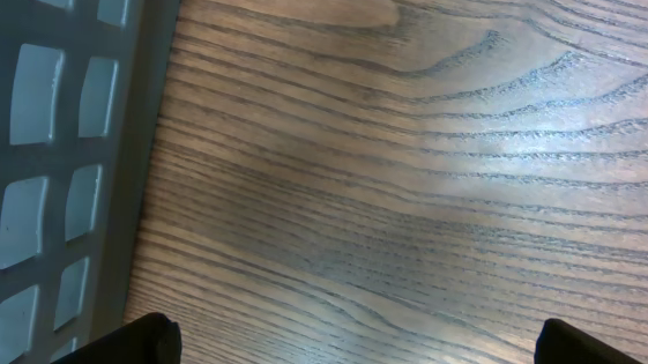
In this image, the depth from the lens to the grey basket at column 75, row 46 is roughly 104 millimetres.
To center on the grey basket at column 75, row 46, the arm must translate left.
